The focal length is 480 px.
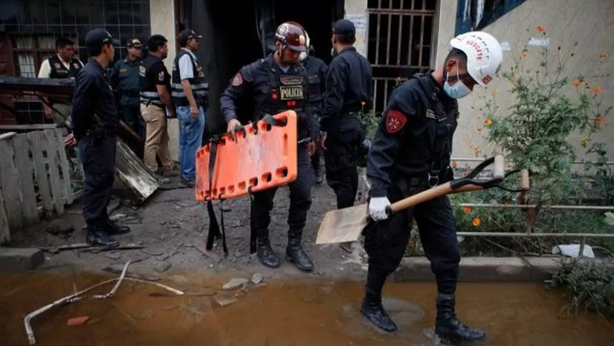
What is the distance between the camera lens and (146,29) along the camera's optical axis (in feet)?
22.3

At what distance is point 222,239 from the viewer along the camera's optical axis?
447 centimetres

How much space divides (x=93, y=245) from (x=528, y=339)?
357 cm

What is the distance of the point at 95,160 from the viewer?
13.7ft

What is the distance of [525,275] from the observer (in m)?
3.88

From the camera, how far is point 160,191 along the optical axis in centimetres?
584

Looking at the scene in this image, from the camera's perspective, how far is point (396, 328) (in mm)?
3195

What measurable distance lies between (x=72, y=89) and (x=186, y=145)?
1.40m

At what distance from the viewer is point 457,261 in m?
3.01

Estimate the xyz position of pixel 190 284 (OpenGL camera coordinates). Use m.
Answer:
(-0.91, -0.87, -3.74)

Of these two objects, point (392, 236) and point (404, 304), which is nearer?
point (392, 236)

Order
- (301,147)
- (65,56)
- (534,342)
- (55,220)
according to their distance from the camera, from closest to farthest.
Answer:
1. (534,342)
2. (301,147)
3. (55,220)
4. (65,56)

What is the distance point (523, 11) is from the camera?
6.36 meters

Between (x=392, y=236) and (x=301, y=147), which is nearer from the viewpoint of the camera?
(x=392, y=236)

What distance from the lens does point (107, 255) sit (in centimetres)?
412

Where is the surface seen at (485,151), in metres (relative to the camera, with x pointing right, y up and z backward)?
(2.48, 0.30, -6.66)

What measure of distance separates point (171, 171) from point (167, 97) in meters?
1.16

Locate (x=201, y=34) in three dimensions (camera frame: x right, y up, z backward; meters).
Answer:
(-1.64, 2.16, -7.48)

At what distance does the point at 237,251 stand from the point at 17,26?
522cm

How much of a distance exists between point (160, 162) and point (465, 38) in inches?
198

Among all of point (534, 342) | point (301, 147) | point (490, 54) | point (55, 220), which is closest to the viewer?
point (490, 54)

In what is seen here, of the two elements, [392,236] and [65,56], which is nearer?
[392,236]

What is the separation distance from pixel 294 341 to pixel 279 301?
19.6 inches
